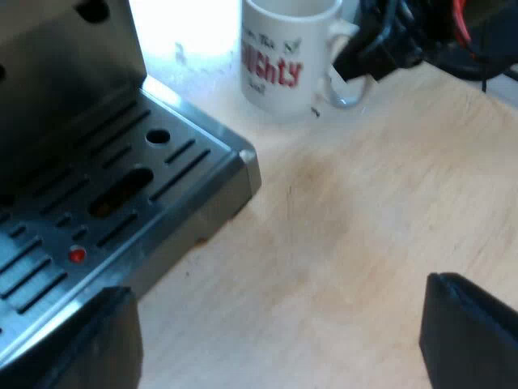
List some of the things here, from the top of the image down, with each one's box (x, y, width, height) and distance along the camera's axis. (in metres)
1. white mug: [240, 0, 132, 117], 0.380 m
2. metal espresso machine: [0, 0, 261, 389], 0.360 m

